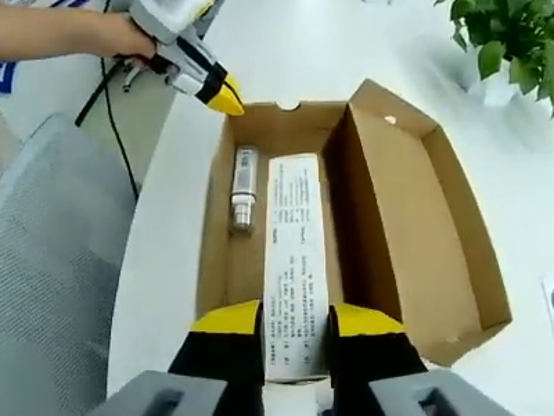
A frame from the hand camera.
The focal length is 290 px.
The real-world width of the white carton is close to 26 mm.
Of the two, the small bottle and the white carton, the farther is the small bottle.
